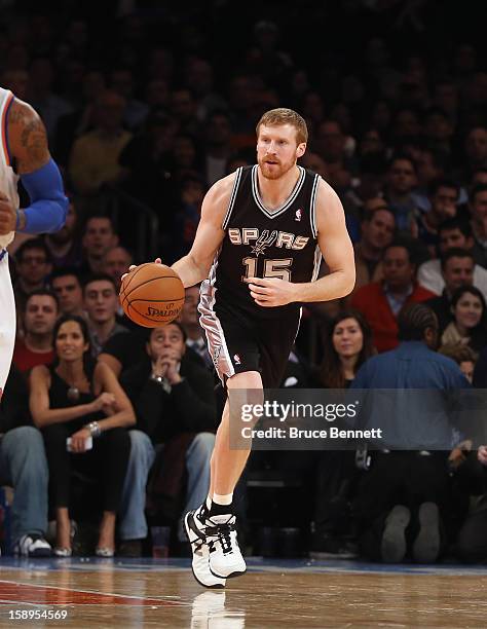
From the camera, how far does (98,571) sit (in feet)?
45.8

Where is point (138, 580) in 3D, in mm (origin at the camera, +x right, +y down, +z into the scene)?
(-518, 1306, 12836)

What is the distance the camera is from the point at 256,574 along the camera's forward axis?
46.1ft

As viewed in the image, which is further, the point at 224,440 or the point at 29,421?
the point at 29,421

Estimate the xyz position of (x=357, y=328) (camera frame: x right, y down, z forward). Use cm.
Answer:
(78, 10, 1794)

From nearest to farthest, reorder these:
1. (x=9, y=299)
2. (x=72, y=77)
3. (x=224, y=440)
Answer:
(x=9, y=299) → (x=224, y=440) → (x=72, y=77)

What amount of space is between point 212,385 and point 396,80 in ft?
39.2

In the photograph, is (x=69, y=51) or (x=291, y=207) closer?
(x=291, y=207)

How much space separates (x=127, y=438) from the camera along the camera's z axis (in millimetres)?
17219

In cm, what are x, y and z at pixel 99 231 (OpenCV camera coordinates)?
(-115, -66, 2070)

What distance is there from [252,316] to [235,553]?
3.74ft

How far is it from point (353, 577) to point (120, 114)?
10.4m

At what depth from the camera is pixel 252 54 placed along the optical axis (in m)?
27.5

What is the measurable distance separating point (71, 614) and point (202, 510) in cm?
282

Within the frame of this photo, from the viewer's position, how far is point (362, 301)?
1992cm

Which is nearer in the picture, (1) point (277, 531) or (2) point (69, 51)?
(1) point (277, 531)

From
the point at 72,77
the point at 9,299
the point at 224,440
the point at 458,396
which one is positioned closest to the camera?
the point at 9,299

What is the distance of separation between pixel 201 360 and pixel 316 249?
20.1 feet

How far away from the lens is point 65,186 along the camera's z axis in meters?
22.7

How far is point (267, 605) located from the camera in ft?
34.0

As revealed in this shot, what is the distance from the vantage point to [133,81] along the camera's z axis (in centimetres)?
2661

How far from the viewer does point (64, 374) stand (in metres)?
17.8

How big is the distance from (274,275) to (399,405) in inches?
204
